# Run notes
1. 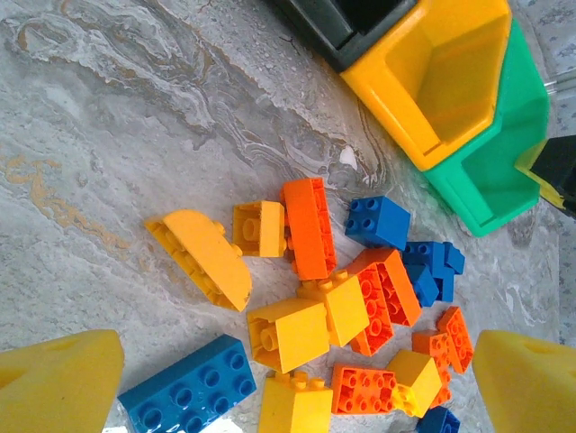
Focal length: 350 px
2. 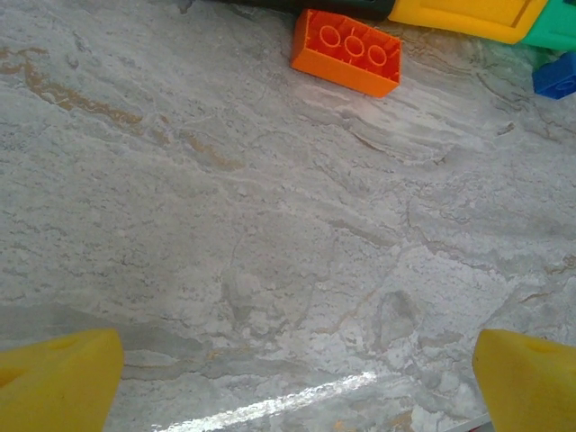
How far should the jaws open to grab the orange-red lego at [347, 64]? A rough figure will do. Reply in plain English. From the image, the width of the orange-red lego at [347, 64] is estimated at 4 cm.
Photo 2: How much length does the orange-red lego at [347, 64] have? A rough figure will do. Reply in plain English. The physical length of the orange-red lego at [347, 64] comes to roughly 7 cm.
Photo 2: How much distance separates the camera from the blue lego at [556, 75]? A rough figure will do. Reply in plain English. The estimated depth of the blue lego at [556, 75] from the camera is 29 cm.
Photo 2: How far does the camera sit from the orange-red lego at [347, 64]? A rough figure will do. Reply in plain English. Seen from the camera, the orange-red lego at [347, 64] lies at a depth of 20 cm.
